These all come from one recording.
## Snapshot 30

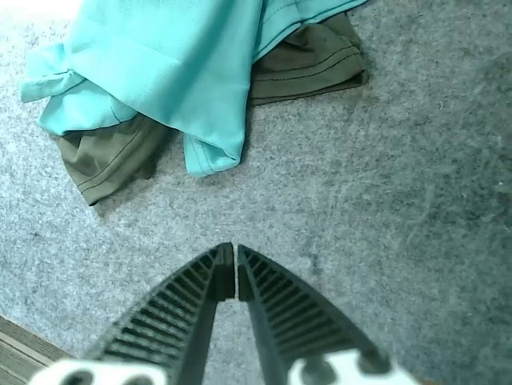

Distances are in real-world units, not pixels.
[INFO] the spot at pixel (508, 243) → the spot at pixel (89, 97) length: 0.283 metres.
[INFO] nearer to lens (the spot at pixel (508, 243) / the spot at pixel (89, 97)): The spot at pixel (508, 243).
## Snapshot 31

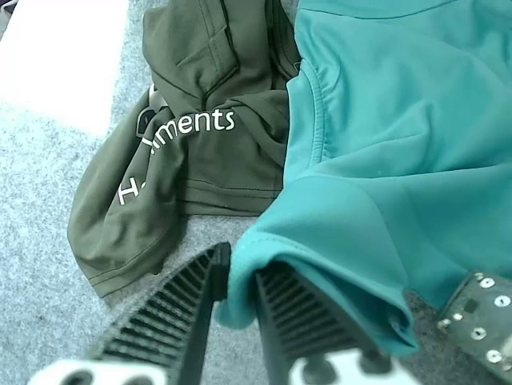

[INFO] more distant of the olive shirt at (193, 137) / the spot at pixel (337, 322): The olive shirt at (193, 137).
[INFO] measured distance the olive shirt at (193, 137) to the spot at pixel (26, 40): 0.233 metres.
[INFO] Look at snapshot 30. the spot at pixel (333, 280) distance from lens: 0.237 metres.
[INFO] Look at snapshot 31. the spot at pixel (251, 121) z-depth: 0.267 metres.
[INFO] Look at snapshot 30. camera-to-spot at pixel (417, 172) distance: 0.228 metres.
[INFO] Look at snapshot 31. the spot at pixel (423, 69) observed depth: 0.250 metres.
